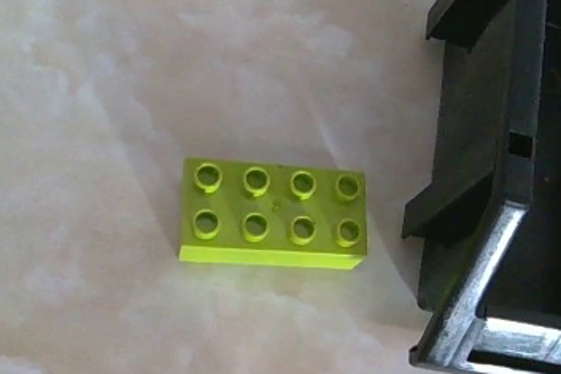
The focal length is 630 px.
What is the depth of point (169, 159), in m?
0.228
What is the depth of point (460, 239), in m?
0.211
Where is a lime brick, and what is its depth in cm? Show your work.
Position in the image: (274, 210)
Edge pixels: (184, 209), (366, 219)
Size in the image = √((366 − 184)² + (219 − 209)²) = 182 px
Real size ≈ 6.2 cm
Depth = focal length × real size ÷ size in the image = 630 × 6.2 ÷ 182 = 21.5 cm
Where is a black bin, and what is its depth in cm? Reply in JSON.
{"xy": [515, 59], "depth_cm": 17.8}
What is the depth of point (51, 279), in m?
0.207
